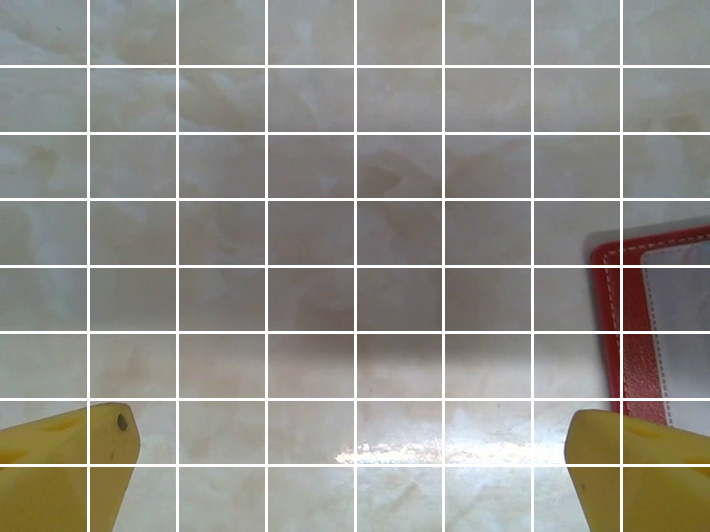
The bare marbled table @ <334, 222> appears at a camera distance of 14.8 centimeters.
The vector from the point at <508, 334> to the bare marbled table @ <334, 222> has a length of 6.9 centimeters.
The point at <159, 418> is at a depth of 15.8 centimeters.
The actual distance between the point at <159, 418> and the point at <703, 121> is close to 20.8 centimeters.
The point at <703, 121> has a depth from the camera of 13.6 centimeters.
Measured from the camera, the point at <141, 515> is 16.1 centimeters away.
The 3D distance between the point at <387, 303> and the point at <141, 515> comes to 12.2 centimeters.
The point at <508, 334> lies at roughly 14.5 centimeters from the camera.
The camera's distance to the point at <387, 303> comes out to 14.8 centimeters.
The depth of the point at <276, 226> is 15.0 centimeters.
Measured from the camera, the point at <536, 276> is 14.3 centimeters away.
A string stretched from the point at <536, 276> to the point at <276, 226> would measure 8.8 centimeters.
